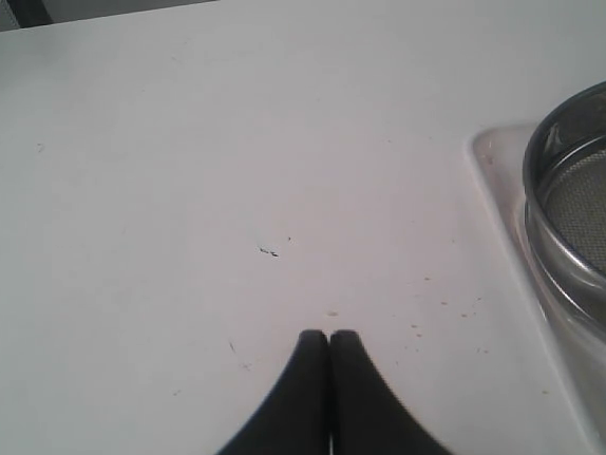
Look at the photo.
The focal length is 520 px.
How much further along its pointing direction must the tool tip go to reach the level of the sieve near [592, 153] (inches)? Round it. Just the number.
9
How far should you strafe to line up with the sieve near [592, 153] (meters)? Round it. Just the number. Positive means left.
-0.17
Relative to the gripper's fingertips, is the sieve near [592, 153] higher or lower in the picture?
higher
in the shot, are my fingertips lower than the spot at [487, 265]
yes
